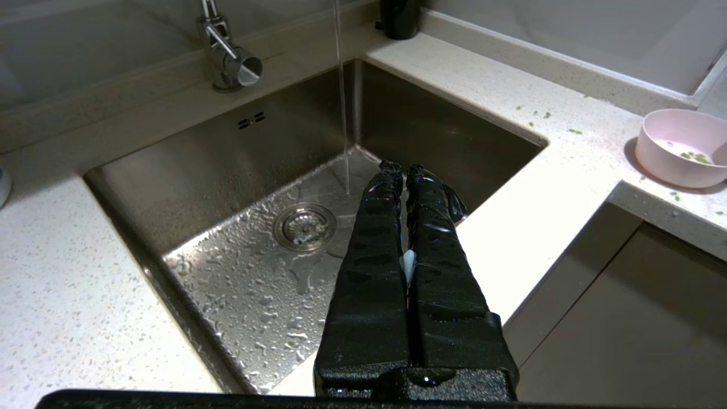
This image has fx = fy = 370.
Prompt: The point at x=625, y=57 is how far from the camera? Report lengths in millimetres. Digits only.
Response: 577

Prompt: What's the distance to the point at x=401, y=125 from the camera position? Report lengths in millimetres. Digits only.
Response: 748

Prompt: Would the point at x=366, y=164 be more than 400 millimetres from the camera in this shot? Answer yes or no.
Response: Yes.

Prompt: What's the distance to the point at x=289, y=301 from the camera position? Report lengths in millimetres. Digits only.
Response: 608

Prompt: From this vantage point, how far off is the point at x=50, y=366? Report lengths in millimetres. Digits only.
Response: 317

